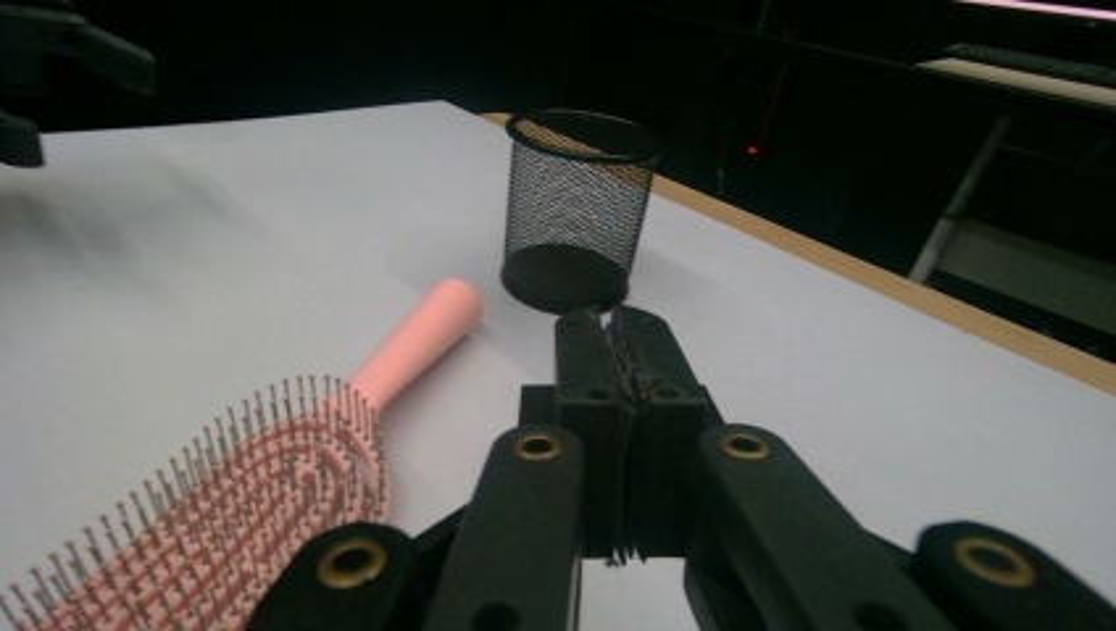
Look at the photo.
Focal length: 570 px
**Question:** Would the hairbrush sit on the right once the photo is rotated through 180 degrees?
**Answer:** yes

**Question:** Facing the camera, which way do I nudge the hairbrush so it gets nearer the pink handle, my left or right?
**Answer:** left

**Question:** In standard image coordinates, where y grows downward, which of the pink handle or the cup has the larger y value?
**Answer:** the pink handle

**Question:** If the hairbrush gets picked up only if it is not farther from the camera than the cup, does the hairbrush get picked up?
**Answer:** yes

